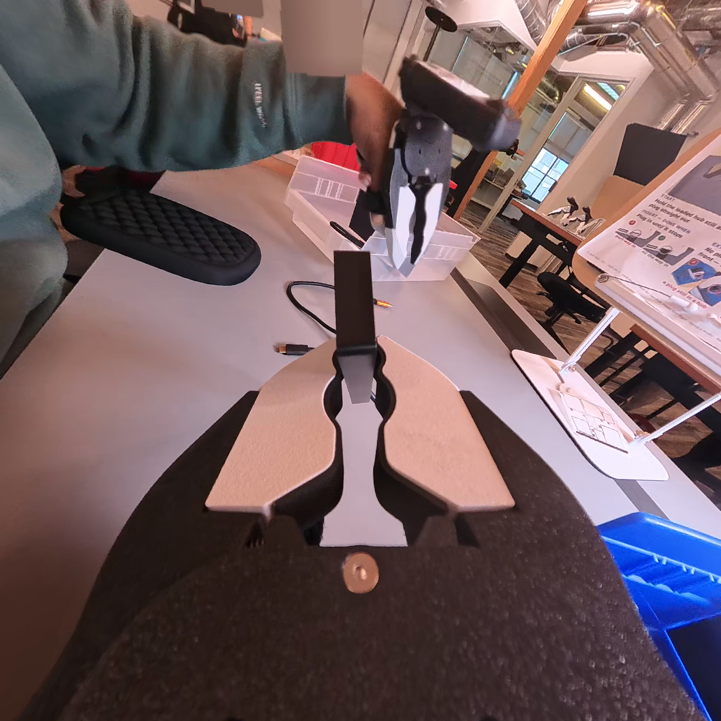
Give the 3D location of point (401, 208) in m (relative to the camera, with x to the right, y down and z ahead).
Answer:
(0.045, -0.164, 0.327)

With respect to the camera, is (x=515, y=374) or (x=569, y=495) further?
(x=515, y=374)

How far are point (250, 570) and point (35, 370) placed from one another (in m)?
0.238

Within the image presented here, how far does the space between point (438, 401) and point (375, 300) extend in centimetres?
35.7

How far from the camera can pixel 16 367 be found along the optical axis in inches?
7.43

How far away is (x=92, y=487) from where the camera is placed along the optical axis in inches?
6.38

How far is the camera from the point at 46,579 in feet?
0.437

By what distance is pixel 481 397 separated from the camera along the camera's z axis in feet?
1.229

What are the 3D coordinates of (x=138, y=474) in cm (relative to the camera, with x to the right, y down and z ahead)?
(-12.8, 6.6, 17.5)

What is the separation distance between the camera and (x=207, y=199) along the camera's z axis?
462 millimetres

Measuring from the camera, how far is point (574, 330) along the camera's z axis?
3.543 m

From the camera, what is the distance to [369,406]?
288mm

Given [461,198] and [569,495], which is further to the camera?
[461,198]

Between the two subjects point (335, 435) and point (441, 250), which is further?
point (441, 250)

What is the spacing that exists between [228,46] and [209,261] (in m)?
0.203

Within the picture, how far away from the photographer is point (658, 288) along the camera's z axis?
14.25 inches

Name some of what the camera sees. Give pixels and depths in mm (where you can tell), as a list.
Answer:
- black hub (352, 300): 90 mm
- clear bin (441, 249)
- blue bin (671, 577): 192 mm

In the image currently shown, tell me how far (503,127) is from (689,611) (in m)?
0.386
